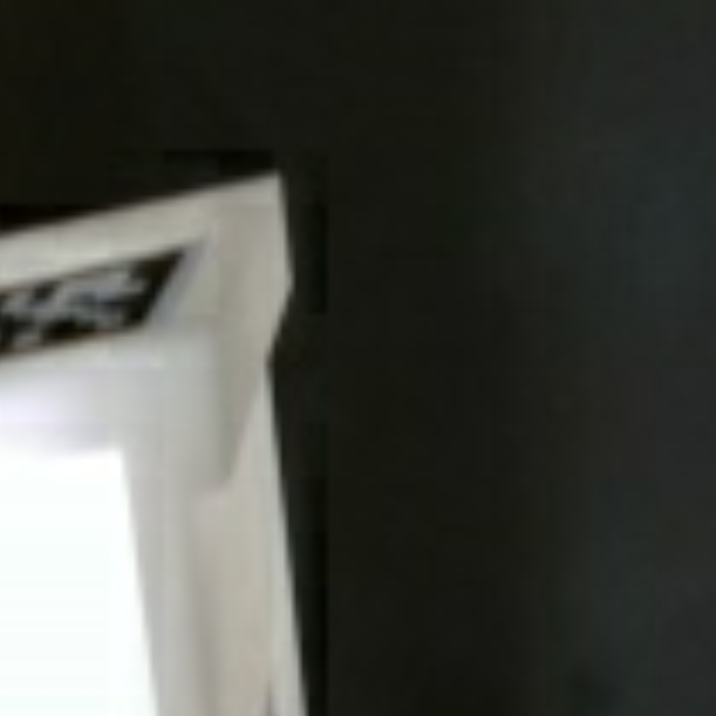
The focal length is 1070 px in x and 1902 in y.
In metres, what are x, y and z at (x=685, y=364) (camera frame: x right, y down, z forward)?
(0.041, 0.000, 0.131)

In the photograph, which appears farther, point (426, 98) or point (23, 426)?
point (426, 98)

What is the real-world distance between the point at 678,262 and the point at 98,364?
0.236ft

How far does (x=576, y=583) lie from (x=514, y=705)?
0.041 ft

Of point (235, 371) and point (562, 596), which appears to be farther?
point (562, 596)

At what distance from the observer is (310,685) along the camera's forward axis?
14.0cm

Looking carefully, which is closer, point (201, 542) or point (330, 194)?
point (201, 542)

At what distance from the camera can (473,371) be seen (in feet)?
0.436

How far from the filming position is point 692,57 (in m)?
0.126

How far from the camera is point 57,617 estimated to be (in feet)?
0.459

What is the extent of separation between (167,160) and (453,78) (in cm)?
3.5

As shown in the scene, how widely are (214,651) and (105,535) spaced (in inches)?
1.69

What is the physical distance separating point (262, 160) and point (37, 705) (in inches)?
1.97

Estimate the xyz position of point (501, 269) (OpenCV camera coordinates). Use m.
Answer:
(0.017, -0.006, 0.131)

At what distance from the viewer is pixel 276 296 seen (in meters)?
0.126

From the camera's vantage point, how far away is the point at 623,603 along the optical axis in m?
0.136

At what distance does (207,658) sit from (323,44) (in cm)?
4.9

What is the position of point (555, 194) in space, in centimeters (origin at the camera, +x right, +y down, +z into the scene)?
(2.4, -1.1, 12.9)

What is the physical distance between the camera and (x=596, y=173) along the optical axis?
12.9 centimetres

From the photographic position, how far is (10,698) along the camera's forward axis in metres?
0.142

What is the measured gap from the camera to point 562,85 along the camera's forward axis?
5.02 inches
